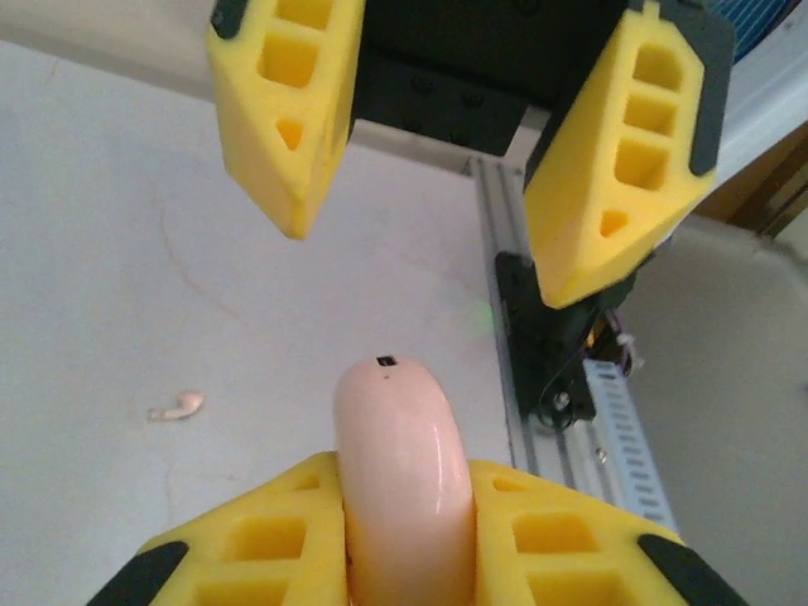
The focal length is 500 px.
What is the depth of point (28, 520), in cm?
25.5
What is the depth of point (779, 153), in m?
0.747
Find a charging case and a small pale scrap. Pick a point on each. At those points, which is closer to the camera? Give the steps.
Charging case: at (402, 461), depth ≈ 6.9 cm
Small pale scrap: at (178, 407), depth ≈ 32.0 cm
Comparison: 6.9 < 32.0
Closer to the camera: charging case
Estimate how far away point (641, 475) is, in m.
0.396
